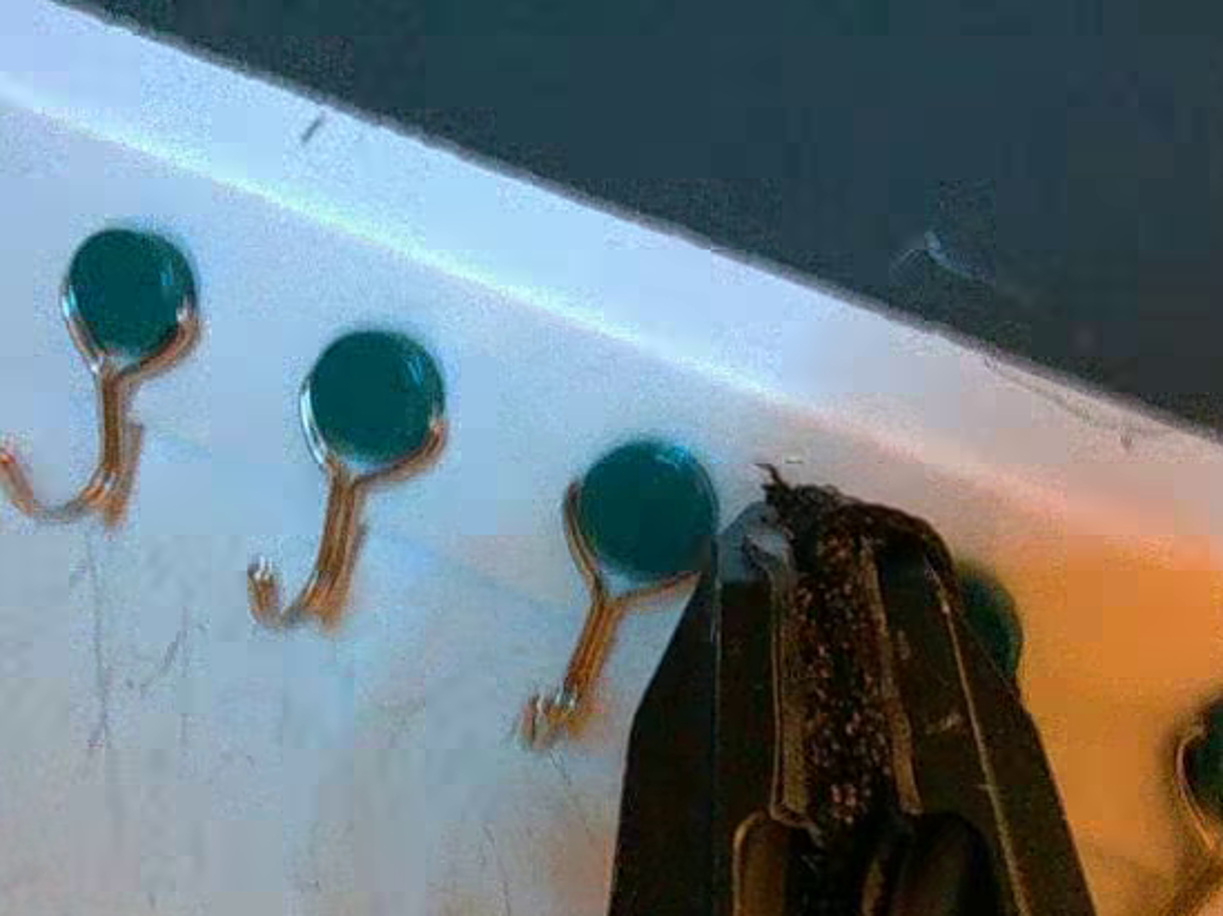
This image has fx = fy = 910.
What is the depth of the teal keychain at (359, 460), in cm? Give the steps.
True size: about 4.5 cm
Edge pixels: (313, 618), (396, 336)
Apparent size = sqrt((396 - 313)^2 + (618 - 336)^2) = 294 px
Distance from the camera = focal length * true size / apparent size = 910 * 4.5 / 294 = 13.9 cm
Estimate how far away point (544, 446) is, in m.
0.127
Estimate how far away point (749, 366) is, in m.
0.123
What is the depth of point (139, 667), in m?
0.141
